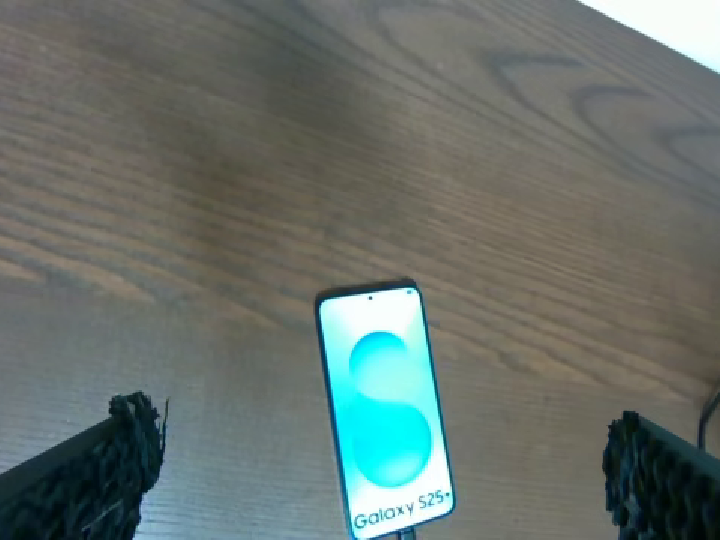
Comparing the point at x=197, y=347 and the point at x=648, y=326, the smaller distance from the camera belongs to the point at x=197, y=347.
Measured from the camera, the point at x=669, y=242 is 44 cm away.
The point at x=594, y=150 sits 43 cm from the camera.
